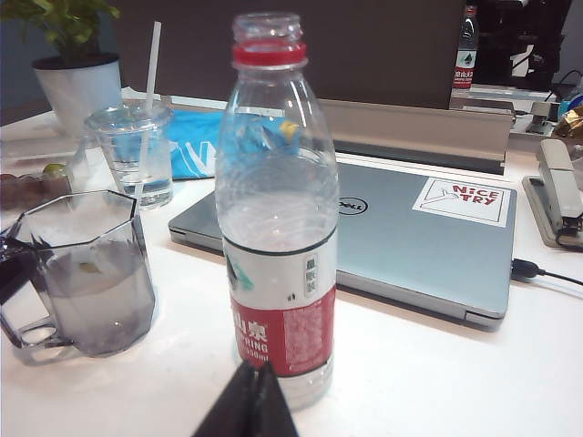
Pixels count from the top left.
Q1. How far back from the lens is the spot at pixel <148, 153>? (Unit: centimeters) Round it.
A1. 46 cm, roughly.

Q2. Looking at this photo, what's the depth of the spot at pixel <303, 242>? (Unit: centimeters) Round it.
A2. It's about 20 cm away.

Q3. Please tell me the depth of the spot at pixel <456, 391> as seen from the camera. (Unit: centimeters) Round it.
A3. It's roughly 27 cm from the lens.

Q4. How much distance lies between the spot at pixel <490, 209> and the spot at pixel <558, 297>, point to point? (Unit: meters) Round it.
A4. They're about 0.11 m apart.

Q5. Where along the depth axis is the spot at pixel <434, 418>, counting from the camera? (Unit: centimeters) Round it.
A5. The camera is 26 cm from the spot at pixel <434, 418>.

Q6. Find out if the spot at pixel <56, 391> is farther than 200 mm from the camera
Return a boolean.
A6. true

